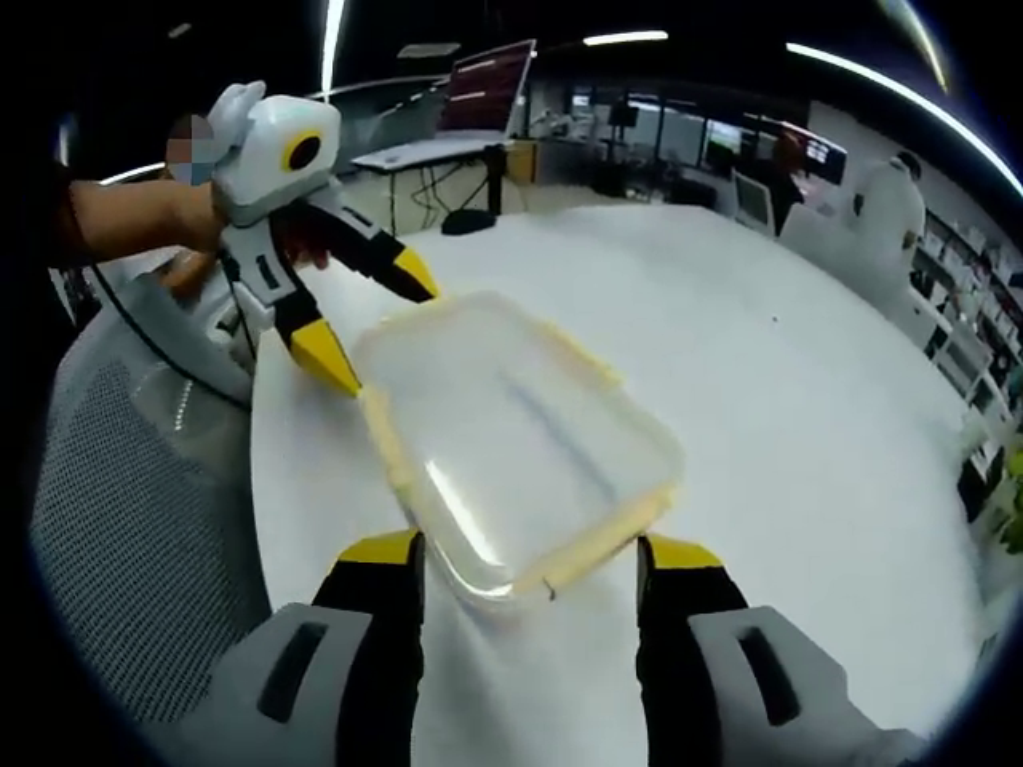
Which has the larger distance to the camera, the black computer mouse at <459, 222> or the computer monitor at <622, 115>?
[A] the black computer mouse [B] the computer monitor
[B]
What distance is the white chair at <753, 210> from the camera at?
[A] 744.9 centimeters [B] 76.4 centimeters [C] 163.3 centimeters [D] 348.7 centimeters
[C]
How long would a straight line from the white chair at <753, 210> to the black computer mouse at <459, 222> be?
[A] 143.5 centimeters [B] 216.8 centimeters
[B]
